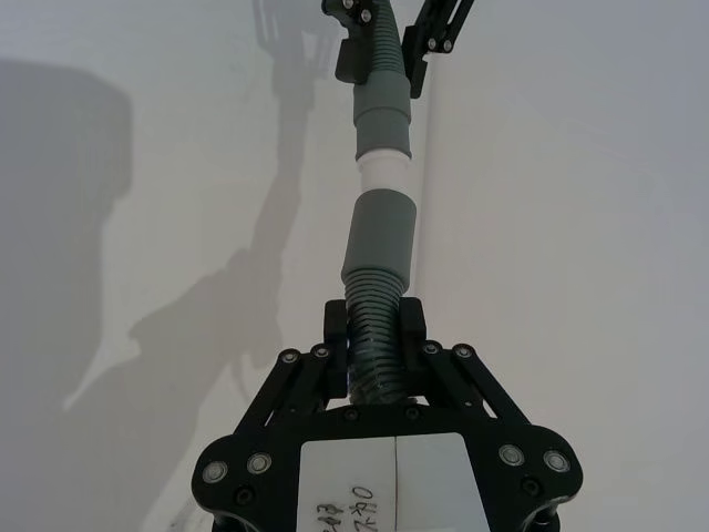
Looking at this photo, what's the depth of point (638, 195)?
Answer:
approximately 42.9 cm
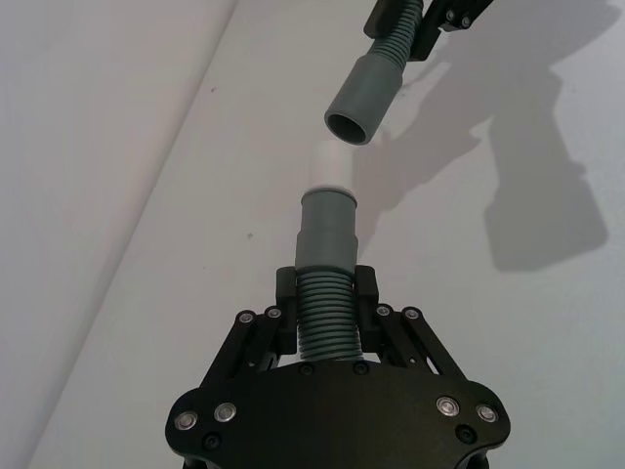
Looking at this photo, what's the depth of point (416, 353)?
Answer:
approximately 13.3 cm
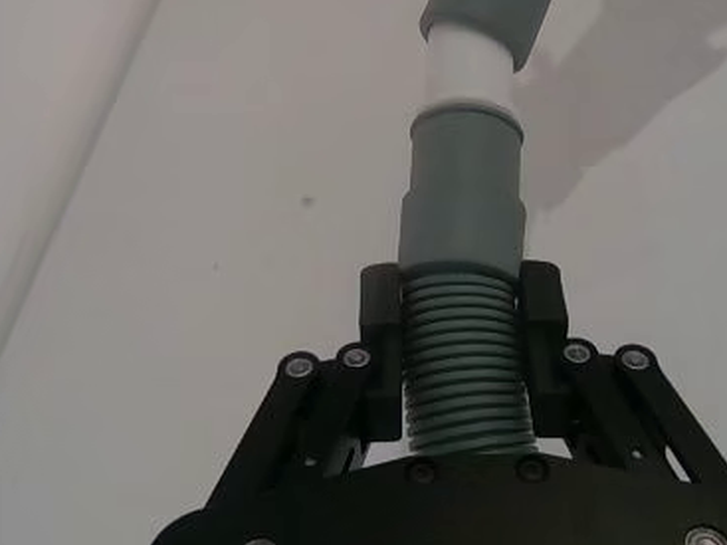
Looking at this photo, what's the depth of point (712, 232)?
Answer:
approximately 23.5 cm
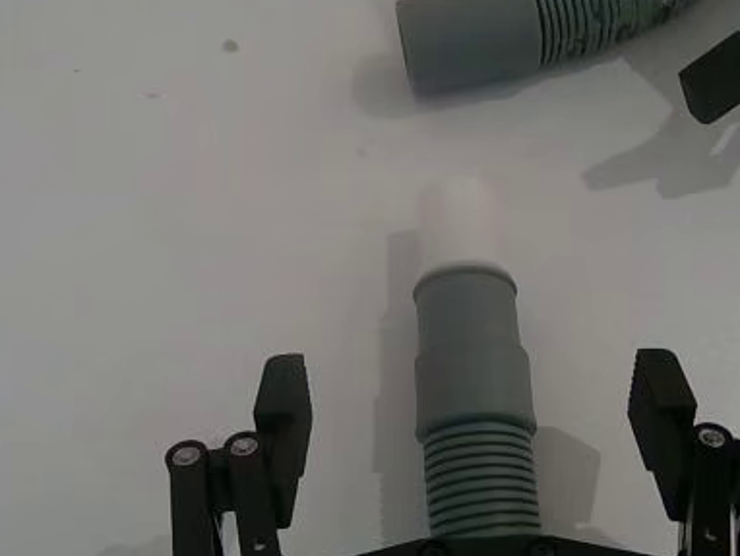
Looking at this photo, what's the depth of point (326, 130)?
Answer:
approximately 23.7 cm
